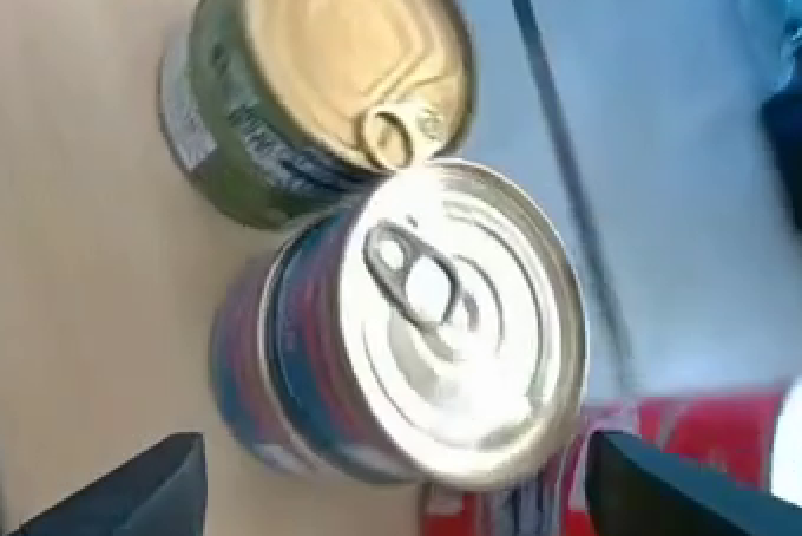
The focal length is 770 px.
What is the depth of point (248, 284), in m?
0.238
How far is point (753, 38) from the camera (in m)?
2.510
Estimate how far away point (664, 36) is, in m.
2.221
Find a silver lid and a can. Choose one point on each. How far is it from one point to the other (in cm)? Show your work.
Silver lid: at (458, 296), depth ≈ 20.7 cm
Can: at (317, 79), depth ≈ 21.4 cm
Difference across the image ≈ 7.2 cm
Depth difference = 21.4 - 20.7 = 0.7 cm
Total distance = √(difference across the image² + depth difference²) = √(7.2² + 0.7²) = 7.2 cm
